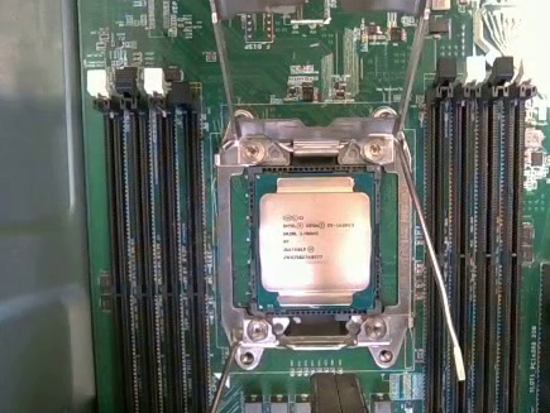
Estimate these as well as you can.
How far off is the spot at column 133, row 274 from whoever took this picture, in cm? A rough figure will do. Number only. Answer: 20
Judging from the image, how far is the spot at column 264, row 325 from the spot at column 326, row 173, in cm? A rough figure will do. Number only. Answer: 6
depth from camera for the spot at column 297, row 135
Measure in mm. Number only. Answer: 191
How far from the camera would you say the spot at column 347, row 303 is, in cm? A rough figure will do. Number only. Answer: 19
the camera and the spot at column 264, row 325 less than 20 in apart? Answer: Yes
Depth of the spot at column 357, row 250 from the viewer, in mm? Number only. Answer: 188
